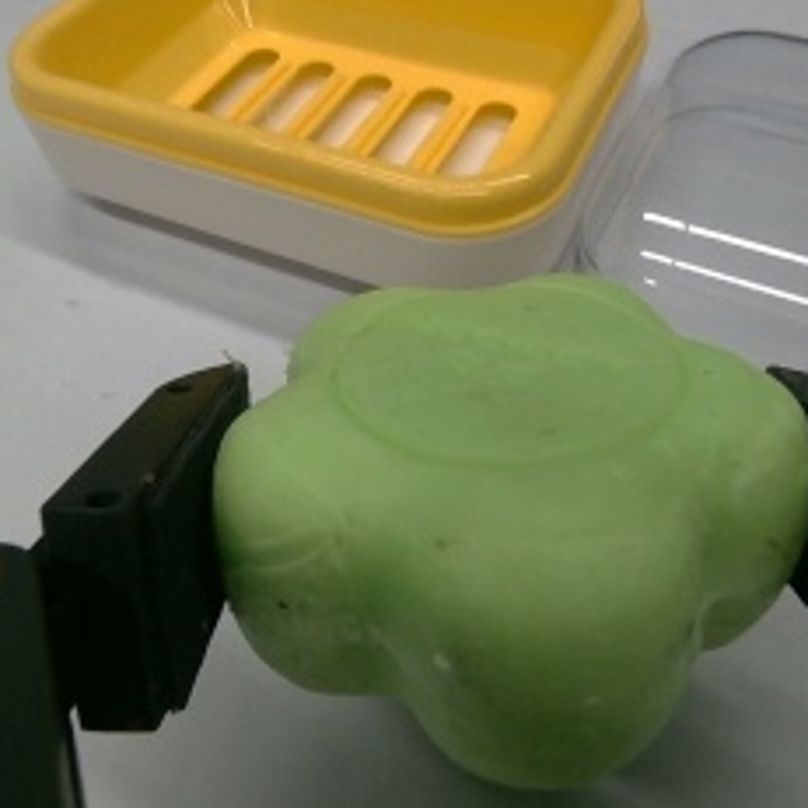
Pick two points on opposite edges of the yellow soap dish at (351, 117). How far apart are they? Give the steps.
True size ~ 12.5 cm
Edges: (29, 125), (613, 125)
Apparent size = 613 - 29 = 584 px
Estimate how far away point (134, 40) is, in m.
0.191
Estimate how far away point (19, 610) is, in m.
0.060
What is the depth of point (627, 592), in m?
0.062
